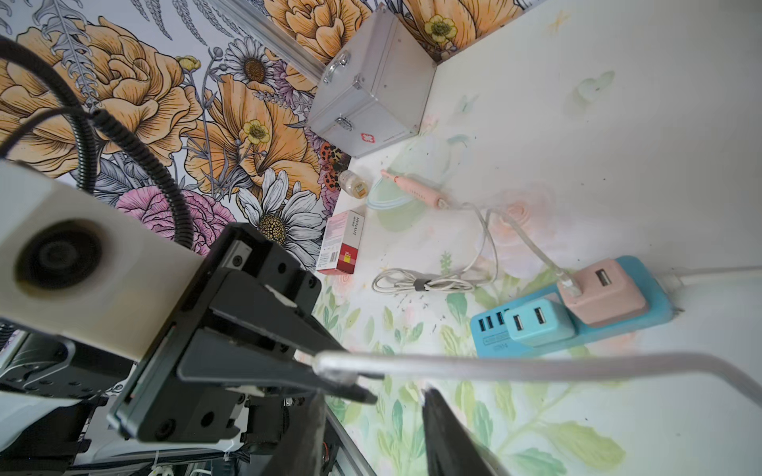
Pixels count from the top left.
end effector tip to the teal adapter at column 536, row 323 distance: 18.2cm
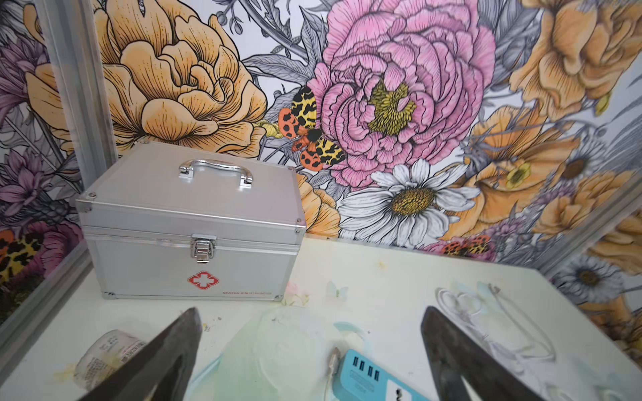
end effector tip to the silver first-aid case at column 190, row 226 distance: 21.5cm
